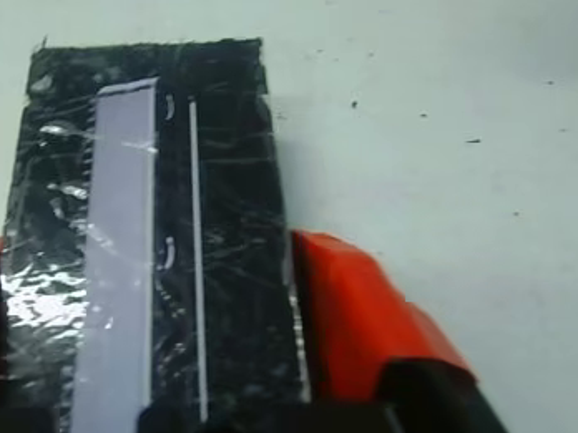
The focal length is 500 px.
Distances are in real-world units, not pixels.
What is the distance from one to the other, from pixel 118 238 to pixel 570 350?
0.321 ft

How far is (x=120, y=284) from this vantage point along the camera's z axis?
0.301 feet

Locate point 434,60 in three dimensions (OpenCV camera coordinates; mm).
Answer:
(40, -44, 167)

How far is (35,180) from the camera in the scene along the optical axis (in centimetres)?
10.3

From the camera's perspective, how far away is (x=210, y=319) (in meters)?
0.090

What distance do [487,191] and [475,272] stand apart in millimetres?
24

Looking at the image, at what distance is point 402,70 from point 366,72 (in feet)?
0.034

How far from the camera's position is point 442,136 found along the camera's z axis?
150 mm

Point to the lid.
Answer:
[151, 211]

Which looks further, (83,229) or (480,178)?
(480,178)

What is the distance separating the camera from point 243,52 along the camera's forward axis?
5.17 inches

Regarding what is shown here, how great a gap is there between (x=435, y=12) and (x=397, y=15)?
0.040 ft

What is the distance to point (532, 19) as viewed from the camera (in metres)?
0.184

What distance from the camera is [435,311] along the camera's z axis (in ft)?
0.389

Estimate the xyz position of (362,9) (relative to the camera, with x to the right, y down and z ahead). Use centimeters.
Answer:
(2.1, -6.3, 17.6)

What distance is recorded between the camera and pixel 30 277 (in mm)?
90

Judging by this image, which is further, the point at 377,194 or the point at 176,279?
the point at 377,194
